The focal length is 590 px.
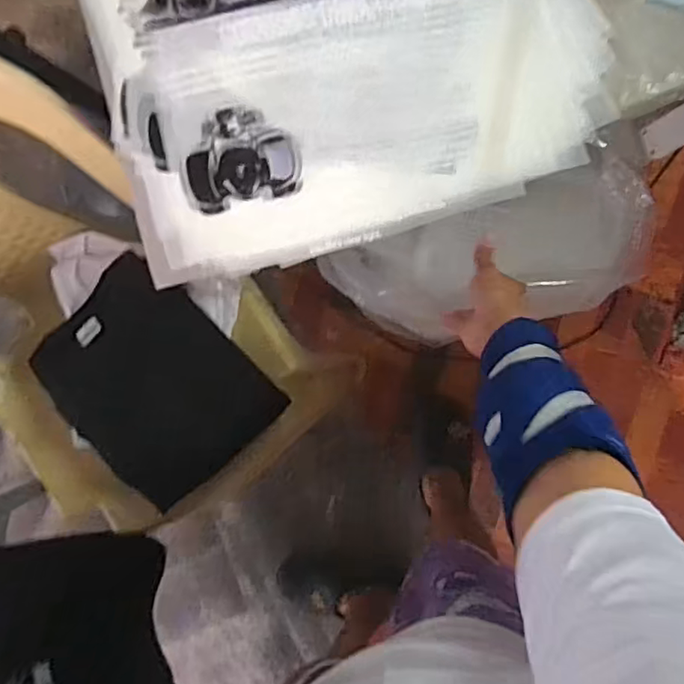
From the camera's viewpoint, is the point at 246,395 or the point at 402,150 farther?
the point at 246,395

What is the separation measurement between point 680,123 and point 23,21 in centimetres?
141.6

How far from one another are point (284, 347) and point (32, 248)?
342 millimetres

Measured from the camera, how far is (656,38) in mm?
470

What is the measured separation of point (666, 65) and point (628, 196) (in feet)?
1.271

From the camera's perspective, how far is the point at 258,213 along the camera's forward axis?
0.523 m

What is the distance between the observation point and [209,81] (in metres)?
0.524

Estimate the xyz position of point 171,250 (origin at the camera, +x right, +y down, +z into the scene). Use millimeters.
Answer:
(-140, -82, 544)

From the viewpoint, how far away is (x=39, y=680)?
69.8cm

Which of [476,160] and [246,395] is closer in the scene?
[476,160]

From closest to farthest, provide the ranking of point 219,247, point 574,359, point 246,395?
point 219,247 → point 246,395 → point 574,359

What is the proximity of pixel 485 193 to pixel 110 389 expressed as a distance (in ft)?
1.927

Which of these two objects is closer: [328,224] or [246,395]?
[328,224]

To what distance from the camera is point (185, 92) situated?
52.8cm

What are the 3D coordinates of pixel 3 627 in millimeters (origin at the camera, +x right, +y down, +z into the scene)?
(-351, 305, 735)

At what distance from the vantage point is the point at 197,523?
4.498ft

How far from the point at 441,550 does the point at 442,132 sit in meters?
0.475

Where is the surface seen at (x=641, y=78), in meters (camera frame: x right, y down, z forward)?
(0.266, -0.233, 0.469)

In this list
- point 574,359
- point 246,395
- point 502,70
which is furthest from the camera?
point 574,359

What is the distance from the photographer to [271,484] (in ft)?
4.482

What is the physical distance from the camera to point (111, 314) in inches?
32.86

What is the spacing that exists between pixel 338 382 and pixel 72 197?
29.10 inches

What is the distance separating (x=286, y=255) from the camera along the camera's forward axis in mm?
528
